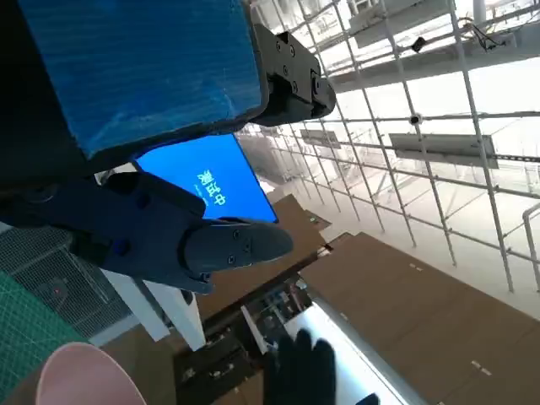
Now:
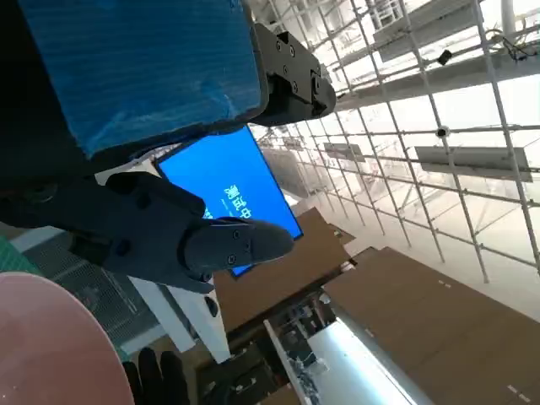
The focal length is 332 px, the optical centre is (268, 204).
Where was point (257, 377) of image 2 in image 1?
[235, 362]
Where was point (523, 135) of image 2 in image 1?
[491, 123]
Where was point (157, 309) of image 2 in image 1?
[129, 299]
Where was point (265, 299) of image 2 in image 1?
[242, 286]
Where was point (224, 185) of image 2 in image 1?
[198, 171]
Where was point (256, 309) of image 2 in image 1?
[233, 296]
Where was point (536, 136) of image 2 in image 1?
[503, 124]
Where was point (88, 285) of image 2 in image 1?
[56, 276]
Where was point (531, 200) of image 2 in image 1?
[496, 186]
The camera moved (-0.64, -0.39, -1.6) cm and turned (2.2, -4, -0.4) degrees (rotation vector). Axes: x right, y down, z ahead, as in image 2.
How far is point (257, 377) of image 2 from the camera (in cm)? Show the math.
Match in image 1: (235, 362)
Lens distortion: small
With the camera's turn undone = (235, 362) rotated by (-2.2, 4, 0.4) degrees = (257, 377)
Shift in x = 257 - 257 = 0 px, too small to triangulate
Depth by eye ≈ 268.3 cm
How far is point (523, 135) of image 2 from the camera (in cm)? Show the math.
Match in image 1: (491, 123)
Lens distortion: small
With the camera's turn undone = (491, 123) rotated by (-2.2, 4, 0.4) degrees = (525, 134)
Shift in x = 525 - 523 = 2 px, too small to triangulate
Depth by eye ≈ 246.9 cm
